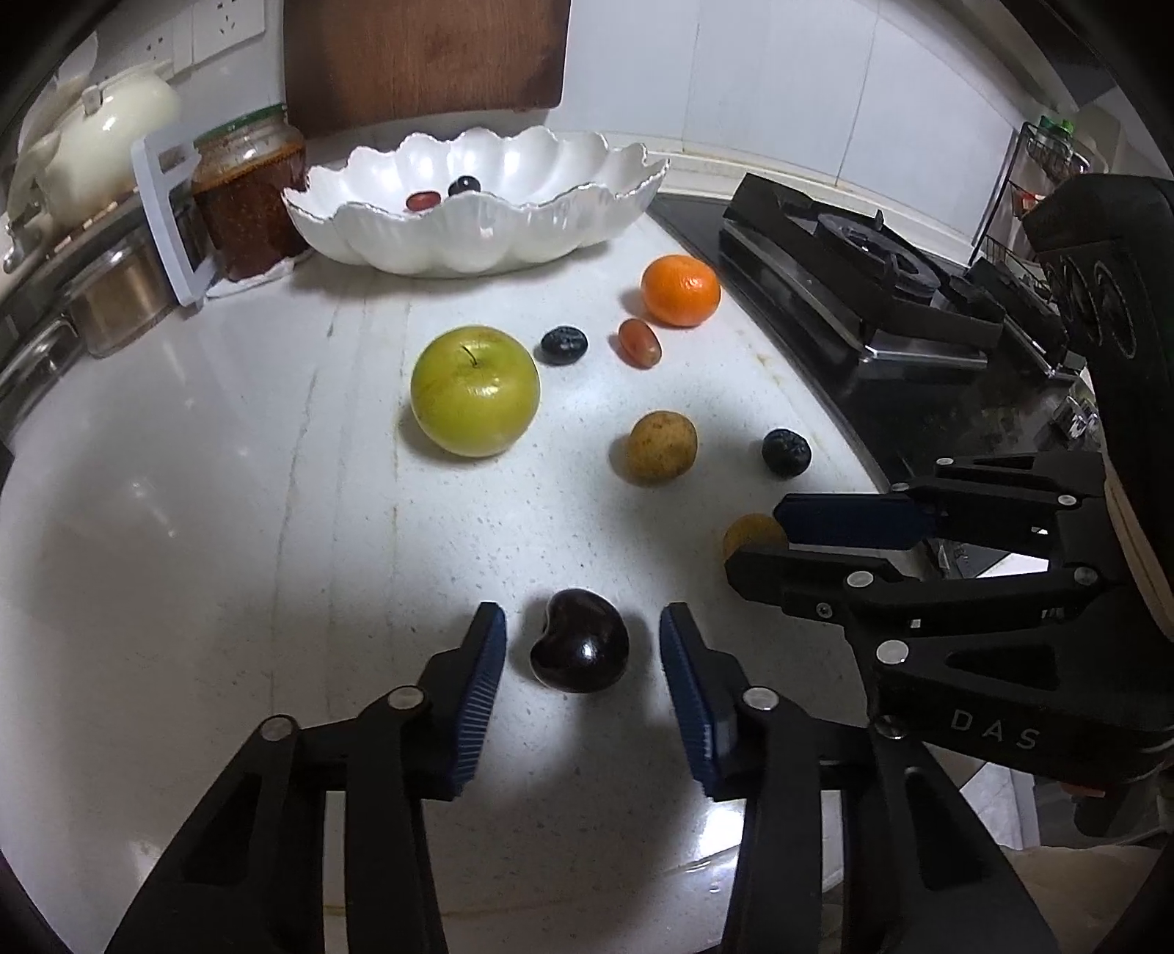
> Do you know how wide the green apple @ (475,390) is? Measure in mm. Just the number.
47
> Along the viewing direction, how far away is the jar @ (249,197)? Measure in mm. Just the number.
211
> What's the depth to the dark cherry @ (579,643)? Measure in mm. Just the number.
113
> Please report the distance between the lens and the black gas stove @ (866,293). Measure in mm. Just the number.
218
